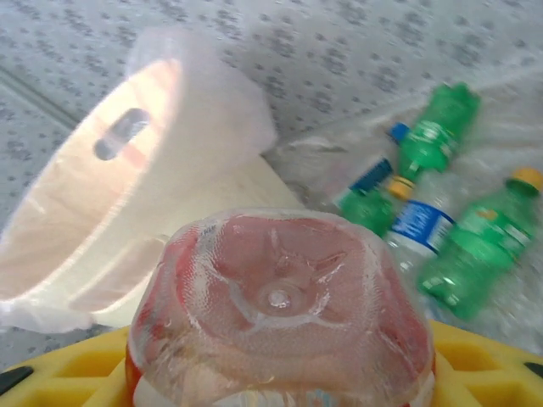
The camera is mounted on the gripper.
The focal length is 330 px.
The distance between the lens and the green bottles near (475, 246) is 11.9 inches.
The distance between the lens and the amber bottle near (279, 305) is 2.9 inches.
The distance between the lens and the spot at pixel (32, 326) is 9.8 inches.
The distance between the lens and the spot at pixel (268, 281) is 3.1 inches.
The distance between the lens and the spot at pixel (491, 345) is 2.7 inches.
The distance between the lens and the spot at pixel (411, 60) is 19.2 inches.
